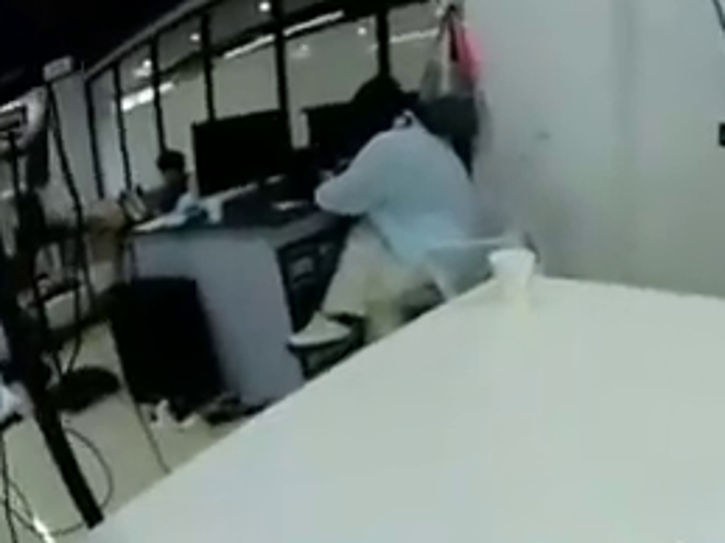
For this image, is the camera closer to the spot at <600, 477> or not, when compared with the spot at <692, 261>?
Yep.

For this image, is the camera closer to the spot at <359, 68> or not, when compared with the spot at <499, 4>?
Nope.

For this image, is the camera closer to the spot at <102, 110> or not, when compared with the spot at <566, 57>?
Nope.

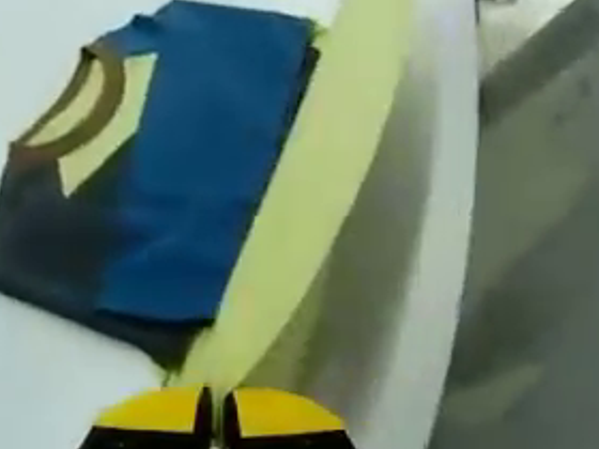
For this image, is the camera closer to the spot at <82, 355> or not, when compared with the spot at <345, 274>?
Yep.

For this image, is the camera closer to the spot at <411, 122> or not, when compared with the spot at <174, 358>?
Nope.

